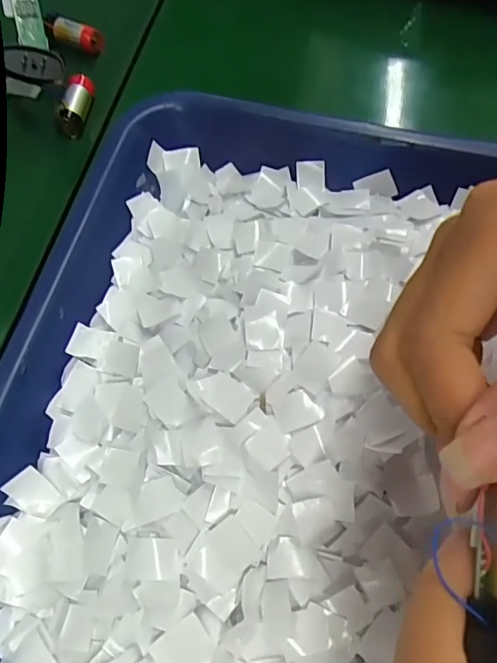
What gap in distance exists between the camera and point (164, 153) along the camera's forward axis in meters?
0.278

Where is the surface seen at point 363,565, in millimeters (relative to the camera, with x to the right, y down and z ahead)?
(44, 90, 193)

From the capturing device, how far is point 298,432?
203 millimetres

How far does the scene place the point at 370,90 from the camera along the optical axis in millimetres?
464

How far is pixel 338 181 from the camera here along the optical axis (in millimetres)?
272

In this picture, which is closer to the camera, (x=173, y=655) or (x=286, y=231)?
(x=173, y=655)

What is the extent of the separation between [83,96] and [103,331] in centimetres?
16.2

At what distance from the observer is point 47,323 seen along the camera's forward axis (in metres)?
0.222

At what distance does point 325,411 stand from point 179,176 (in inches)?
6.07

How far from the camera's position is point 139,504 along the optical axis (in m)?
0.207

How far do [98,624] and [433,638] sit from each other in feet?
0.451

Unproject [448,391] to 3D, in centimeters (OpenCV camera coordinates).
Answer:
(5.1, 1.5, 12.8)

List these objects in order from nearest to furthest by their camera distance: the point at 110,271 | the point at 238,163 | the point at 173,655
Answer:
the point at 173,655
the point at 110,271
the point at 238,163

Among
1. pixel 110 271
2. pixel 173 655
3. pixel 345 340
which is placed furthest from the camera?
pixel 110 271

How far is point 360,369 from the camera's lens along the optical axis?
0.207m

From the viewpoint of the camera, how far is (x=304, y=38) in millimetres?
429

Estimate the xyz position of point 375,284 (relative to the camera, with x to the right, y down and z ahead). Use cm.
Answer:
(5.9, -2.1, 23.0)

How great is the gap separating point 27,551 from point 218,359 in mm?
108

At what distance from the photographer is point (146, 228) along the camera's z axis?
26.1 cm

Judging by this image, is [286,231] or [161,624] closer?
[161,624]

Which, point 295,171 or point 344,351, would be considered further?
point 295,171

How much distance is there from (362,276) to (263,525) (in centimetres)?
11.9

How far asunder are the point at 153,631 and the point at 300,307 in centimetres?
14.2
